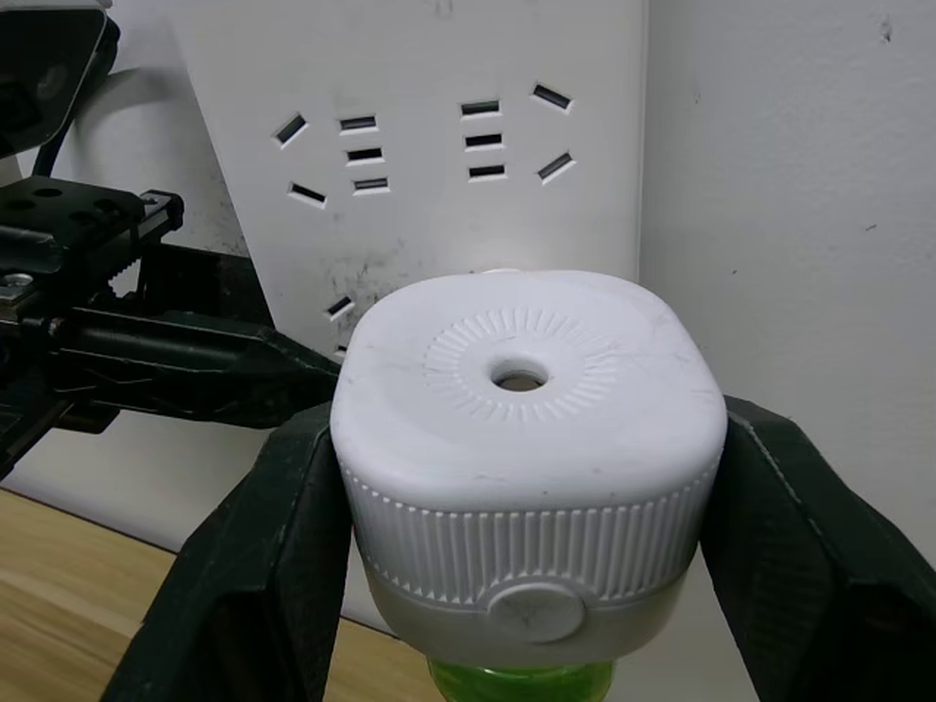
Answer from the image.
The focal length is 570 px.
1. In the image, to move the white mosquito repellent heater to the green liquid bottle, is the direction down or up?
Down.
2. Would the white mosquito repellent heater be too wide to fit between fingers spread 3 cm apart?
Yes.
